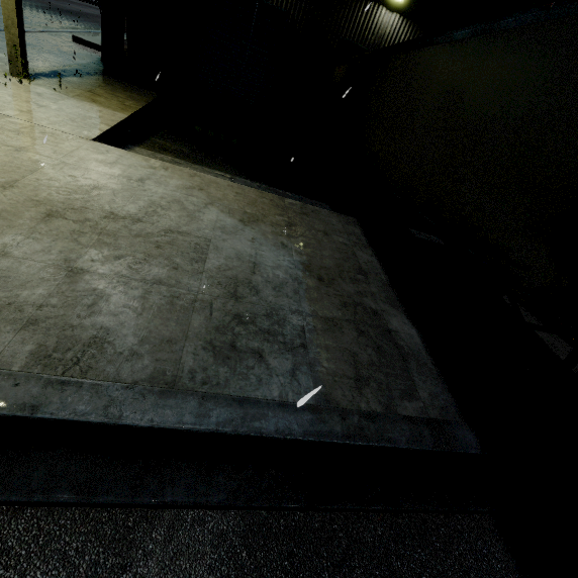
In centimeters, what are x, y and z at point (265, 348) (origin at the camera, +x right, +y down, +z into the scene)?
(-24, 60, 335)

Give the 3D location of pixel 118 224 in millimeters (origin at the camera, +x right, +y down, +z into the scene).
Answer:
(-2189, -830, 4227)

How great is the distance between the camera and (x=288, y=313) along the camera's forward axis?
3902 mm

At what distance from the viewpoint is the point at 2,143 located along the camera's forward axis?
4.90m

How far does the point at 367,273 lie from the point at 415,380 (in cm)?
215

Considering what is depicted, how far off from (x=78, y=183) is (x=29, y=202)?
0.85 m

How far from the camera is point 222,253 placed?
448 cm

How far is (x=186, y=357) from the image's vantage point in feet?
9.76

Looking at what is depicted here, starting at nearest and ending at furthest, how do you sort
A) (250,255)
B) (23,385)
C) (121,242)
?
1. (23,385)
2. (121,242)
3. (250,255)

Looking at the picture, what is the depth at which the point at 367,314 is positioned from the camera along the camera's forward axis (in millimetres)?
4415

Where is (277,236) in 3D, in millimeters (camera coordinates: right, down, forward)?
(-191, -872, 5380)

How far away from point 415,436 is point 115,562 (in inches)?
96.4

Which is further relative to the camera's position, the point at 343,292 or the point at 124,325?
the point at 343,292

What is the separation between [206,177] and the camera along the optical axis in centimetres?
642

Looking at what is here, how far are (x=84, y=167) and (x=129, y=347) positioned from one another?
379 cm

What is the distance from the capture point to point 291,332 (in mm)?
3656

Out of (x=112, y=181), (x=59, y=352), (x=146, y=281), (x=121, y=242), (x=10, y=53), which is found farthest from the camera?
(x=10, y=53)

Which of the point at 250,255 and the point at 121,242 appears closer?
the point at 121,242

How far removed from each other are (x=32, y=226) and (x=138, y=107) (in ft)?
21.8

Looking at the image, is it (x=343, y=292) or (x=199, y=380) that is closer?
(x=199, y=380)

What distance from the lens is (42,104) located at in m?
6.63

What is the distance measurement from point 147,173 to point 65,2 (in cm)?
3560

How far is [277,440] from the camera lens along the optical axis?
8.70ft
